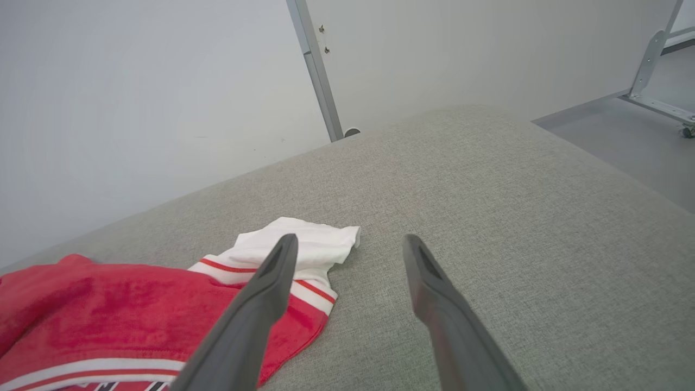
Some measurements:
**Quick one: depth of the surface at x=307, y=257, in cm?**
The surface at x=307, y=257 sits about 20.7 cm away.

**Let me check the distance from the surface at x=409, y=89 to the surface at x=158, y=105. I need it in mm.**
I get 530 mm.

